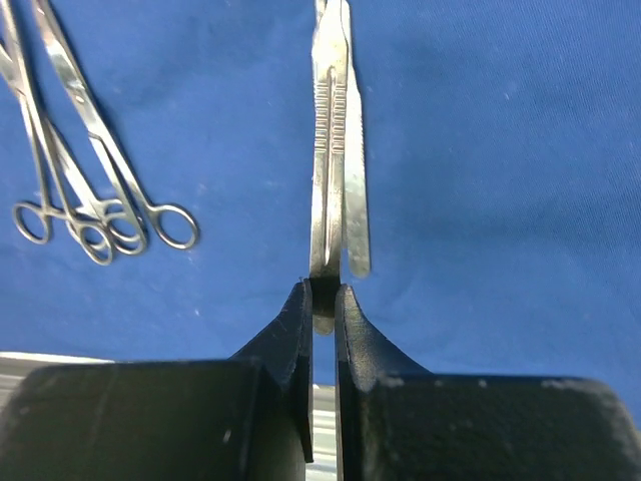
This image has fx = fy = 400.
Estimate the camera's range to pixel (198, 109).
approximately 7.2 in
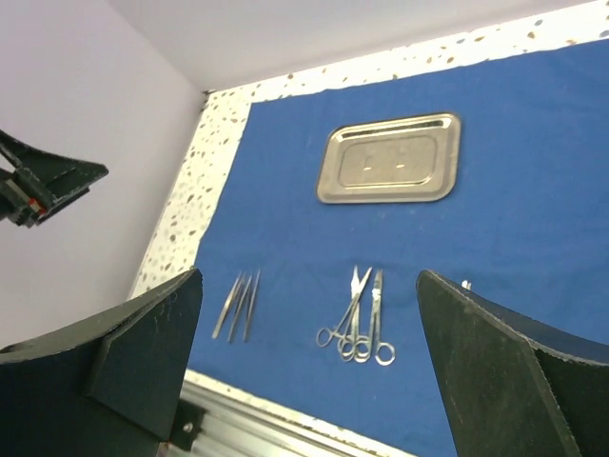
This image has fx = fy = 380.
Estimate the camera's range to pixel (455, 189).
approximately 21.8 in
